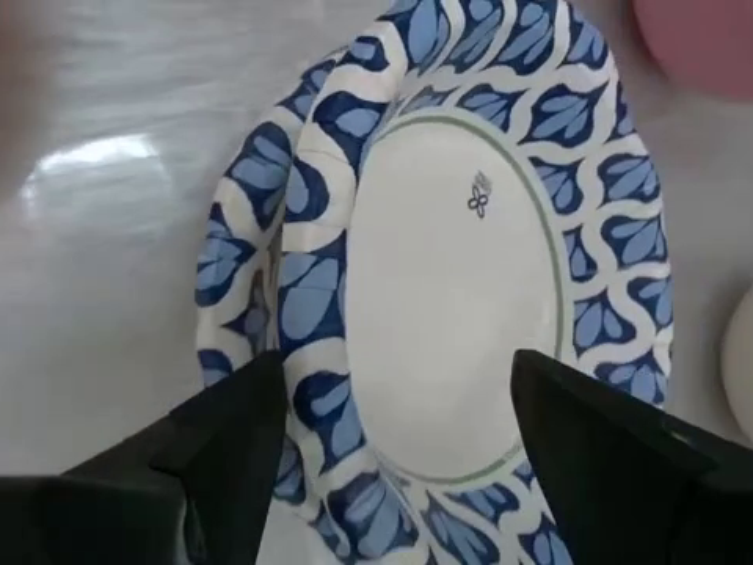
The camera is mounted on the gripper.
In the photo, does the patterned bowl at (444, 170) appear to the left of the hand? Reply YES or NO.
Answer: NO
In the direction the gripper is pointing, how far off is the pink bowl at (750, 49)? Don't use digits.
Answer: one hundred forty-four millimetres
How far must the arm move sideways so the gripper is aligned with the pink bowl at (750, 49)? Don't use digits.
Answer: right one hundred sixty-two millimetres
